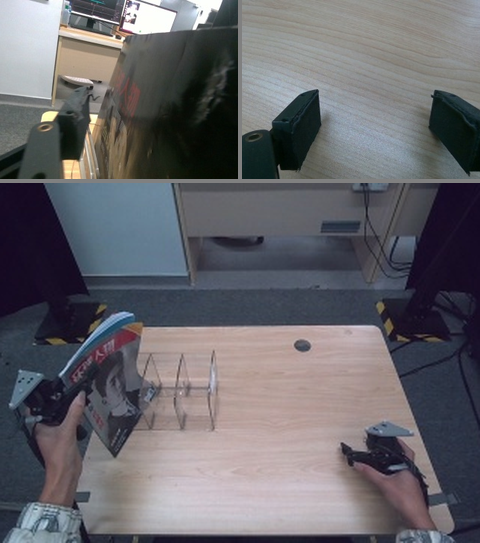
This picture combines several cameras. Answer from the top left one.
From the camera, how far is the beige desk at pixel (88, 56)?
Roughly 145.0 centimetres.
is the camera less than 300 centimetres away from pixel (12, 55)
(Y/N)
Y.
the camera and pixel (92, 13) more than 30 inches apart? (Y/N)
Y.
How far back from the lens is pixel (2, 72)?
Roughly 129.2 centimetres.
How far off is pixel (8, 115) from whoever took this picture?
Roughly 123.5 centimetres.
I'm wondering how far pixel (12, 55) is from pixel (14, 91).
Roughly 33.4 centimetres.
